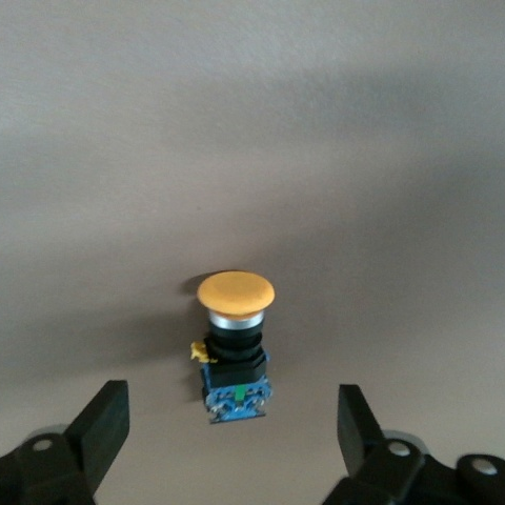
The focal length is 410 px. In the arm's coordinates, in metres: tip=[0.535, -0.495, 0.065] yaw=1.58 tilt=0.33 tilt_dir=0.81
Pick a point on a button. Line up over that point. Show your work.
Button: at (236, 337)
Going straight down, the gripper lands at: (213, 343)
Gap right in the image ≈ 0.010 m
Gap up in the image ≈ 0.007 m
Image right, in the arm's axes = (cos(yaw), sin(yaw)) = (cos(1.58), sin(1.58)) = (-0.009, 1.000)
Image up, in the arm's axes = (-sin(yaw), cos(yaw)) = (-1.000, -0.009)
Move = gap right × image right + gap up × image up = 0.010 × (-0.009, 1.000) + 0.007 × (-1.000, -0.009) = (-0.007, 0.010) m
Target = tip + move = (0.535, -0.495) + (-0.007, 0.010) = (0.528, -0.485) m
Distance to move = √((-0.007)² + 0.010²) = 0.012 m
Lined up before moving (within 0.02 m)? 0.012 < 0.02, so yes
